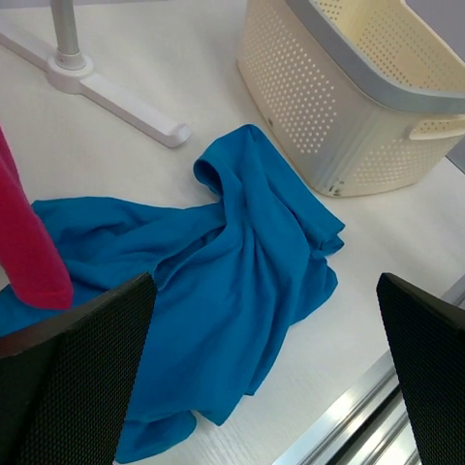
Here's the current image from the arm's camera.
(1) Relative to the photo, should the cloth at (x=238, y=268) be pushed down or up so it arrives at the basket at (x=363, y=96)?
[1] down [2] up
Solution: 2
(2) Please say whether the cloth at (x=238, y=268) appears left or right of the basket at (x=363, y=96) in the photo.
[1] right [2] left
Solution: 2
